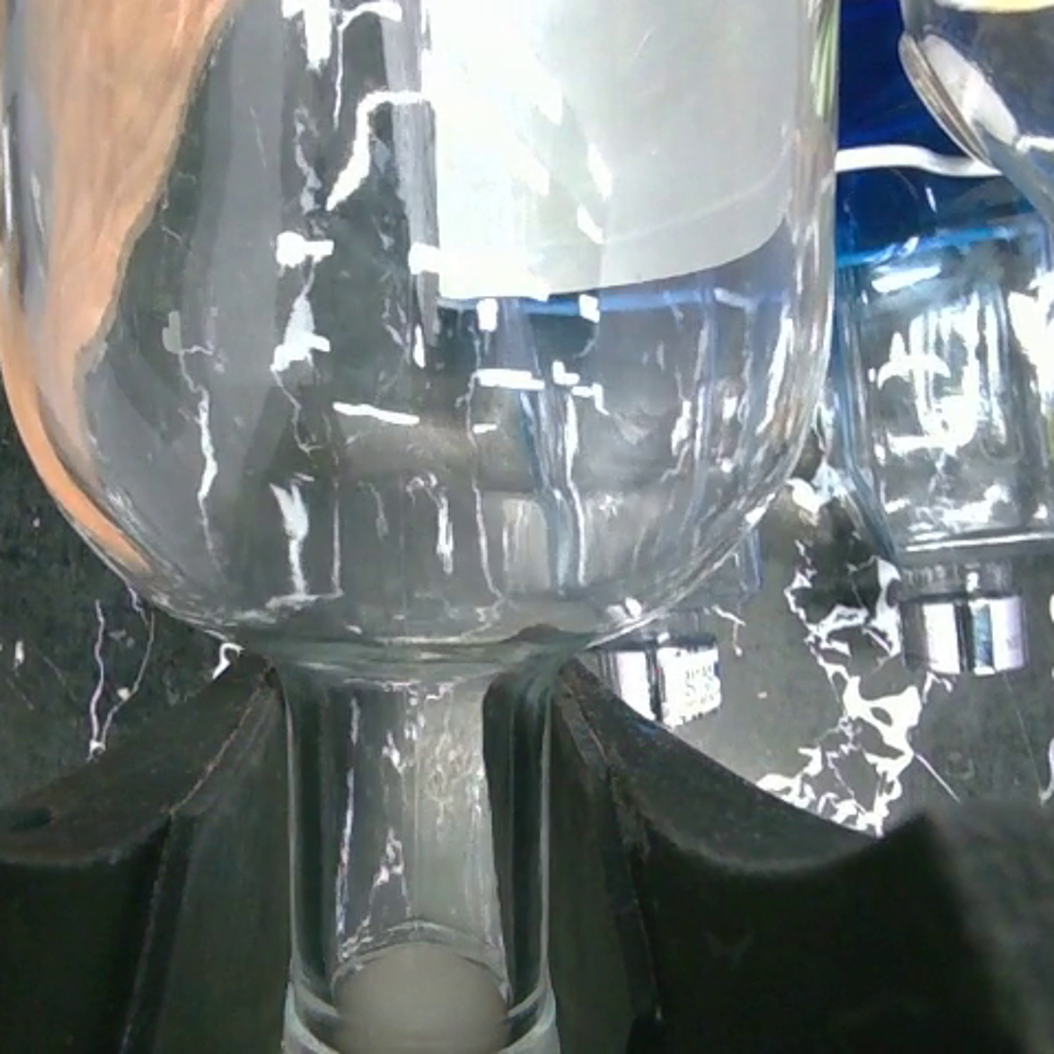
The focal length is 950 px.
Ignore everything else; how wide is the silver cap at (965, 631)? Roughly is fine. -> 0.02 meters
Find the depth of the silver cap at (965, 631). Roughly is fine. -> 0.27 meters
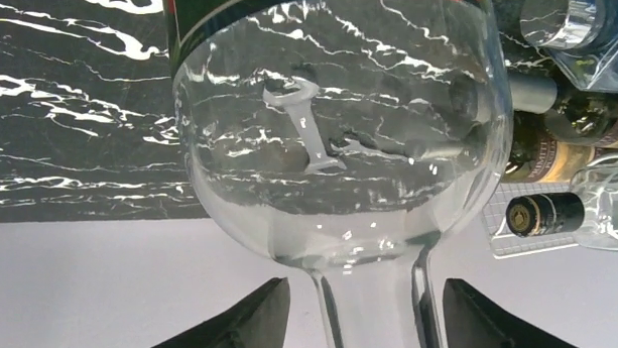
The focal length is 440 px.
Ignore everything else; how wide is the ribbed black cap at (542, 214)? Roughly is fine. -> 0.03 meters
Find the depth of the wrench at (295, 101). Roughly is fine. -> 0.09 meters
